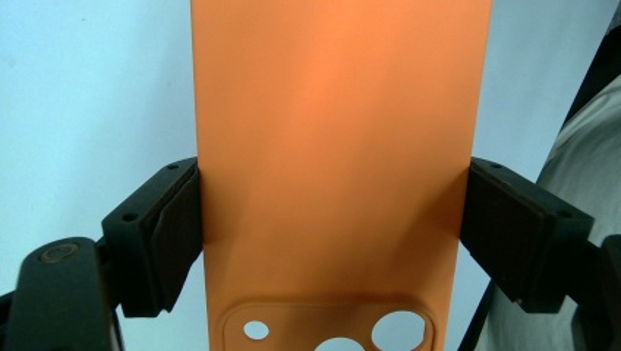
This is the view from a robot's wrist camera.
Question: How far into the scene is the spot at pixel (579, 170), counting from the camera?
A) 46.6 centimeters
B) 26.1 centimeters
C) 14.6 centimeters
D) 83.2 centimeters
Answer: B)

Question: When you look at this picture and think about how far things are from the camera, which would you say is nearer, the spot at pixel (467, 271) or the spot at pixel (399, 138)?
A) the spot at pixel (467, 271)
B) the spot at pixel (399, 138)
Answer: B)

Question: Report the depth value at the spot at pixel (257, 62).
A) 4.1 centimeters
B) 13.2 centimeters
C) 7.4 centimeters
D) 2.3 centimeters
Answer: C)

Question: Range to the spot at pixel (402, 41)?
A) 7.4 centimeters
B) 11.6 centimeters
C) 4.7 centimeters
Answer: A)

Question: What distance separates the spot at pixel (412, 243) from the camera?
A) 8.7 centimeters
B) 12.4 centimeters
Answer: A)

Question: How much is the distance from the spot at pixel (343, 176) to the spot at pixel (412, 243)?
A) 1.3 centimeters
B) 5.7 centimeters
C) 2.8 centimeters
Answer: C)

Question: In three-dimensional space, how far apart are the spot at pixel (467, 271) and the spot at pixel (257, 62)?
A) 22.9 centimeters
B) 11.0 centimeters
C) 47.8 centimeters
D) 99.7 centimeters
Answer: A)

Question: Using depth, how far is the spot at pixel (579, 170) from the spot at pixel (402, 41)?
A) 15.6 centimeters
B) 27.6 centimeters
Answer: B)

